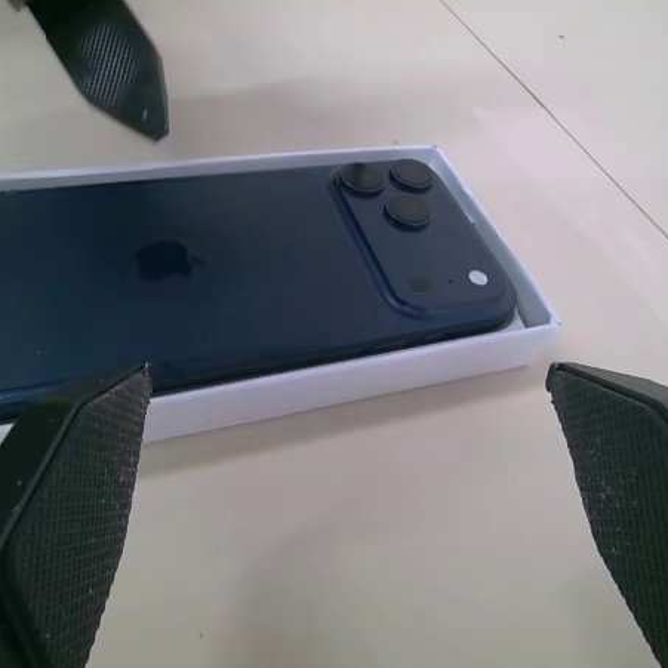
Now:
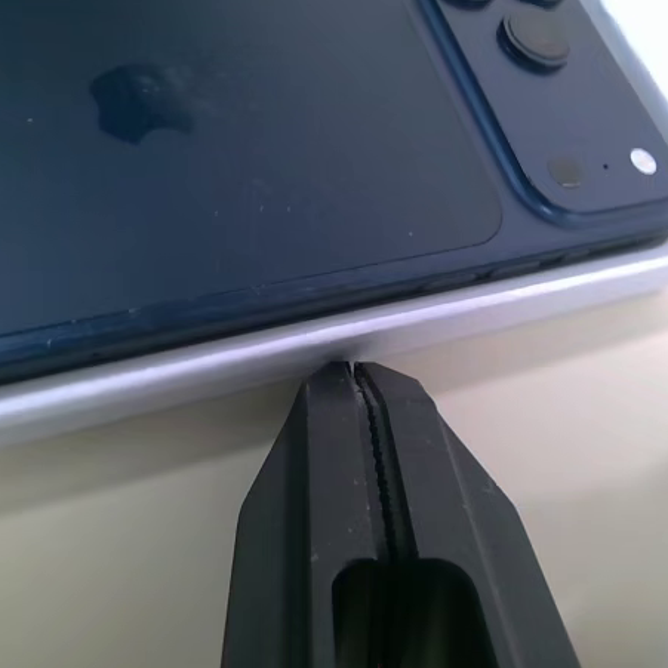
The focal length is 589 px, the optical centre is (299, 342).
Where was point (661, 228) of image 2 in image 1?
moved
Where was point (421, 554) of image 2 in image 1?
on the gripper
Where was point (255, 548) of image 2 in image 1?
on the gripper
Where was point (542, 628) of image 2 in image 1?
on the gripper
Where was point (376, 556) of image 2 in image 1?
on the gripper
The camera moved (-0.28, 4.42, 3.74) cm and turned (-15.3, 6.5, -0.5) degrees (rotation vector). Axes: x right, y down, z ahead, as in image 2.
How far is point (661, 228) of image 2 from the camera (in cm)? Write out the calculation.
Same point in image 1: it moved, so can't triangulate
Depth ~ 11.0 cm
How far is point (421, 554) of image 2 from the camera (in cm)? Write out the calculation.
Same point in image 1: it moves with the camera, so can't triangulate
Depth ~ 5.7 cm
